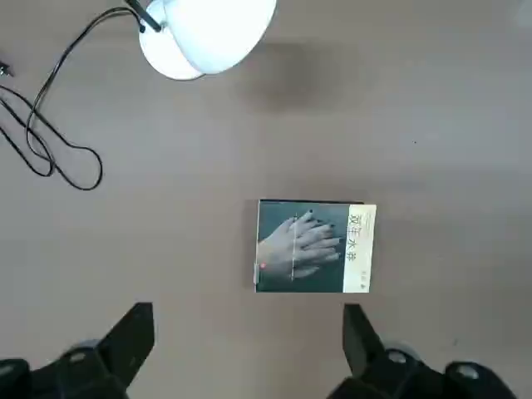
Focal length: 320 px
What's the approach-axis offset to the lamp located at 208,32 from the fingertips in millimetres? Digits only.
141

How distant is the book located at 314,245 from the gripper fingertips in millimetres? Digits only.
425

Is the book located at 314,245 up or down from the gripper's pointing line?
down

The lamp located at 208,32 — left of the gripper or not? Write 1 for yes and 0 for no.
1

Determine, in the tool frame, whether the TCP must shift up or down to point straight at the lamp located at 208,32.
up

